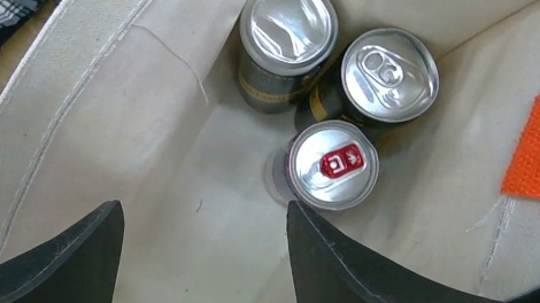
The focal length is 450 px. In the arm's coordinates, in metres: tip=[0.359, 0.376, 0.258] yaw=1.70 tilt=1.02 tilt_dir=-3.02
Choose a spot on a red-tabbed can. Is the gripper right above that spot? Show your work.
Red-tabbed can: pixel (326, 169)
Where the gripper would land: (213, 217)
Gap right in the image ~ 0.067 m
Gap up in the image ~ 0.026 m
Image right, in the arm's axes = (cos(yaw), sin(yaw)) = (cos(1.70), sin(1.70)) = (-0.129, 0.992)
Image up, in the arm's axes = (-sin(yaw), cos(yaw)) = (-0.992, -0.129)
Move = gap right * image right + gap up * image up = 0.067 * (-0.129, 0.992) + 0.026 * (-0.992, -0.129) = (-0.034, 0.063) m
Target = tip + move = (0.359, 0.376) + (-0.034, 0.063) = (0.325, 0.439) m
Length of the move = sqrt((-0.034)**2 + 0.063**2) = 0.072 m
Lined up (within 0.02 m)? 0.072 >= 0.02, so no
